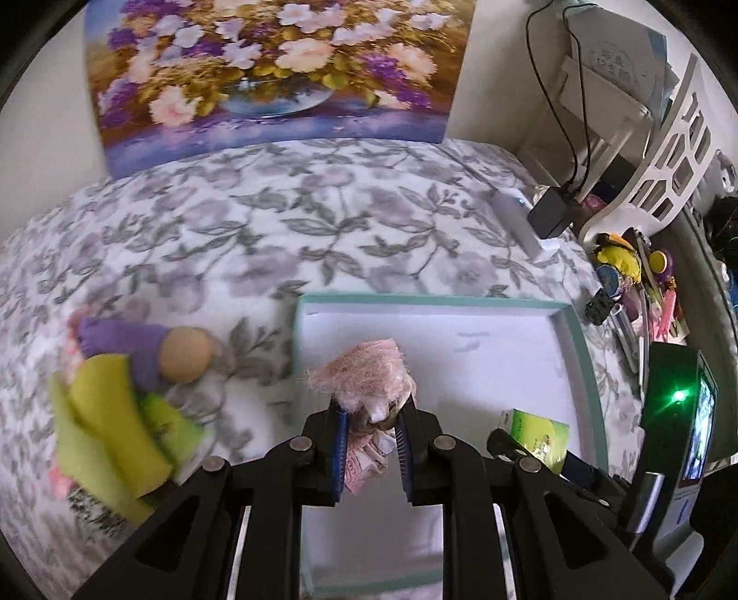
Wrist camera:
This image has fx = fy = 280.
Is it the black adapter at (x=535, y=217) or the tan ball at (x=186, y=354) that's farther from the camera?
The black adapter

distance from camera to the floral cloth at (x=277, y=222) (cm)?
28.8 centimeters

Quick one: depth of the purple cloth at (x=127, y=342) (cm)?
17.6 centimeters

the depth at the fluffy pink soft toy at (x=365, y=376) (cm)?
10.4 centimeters

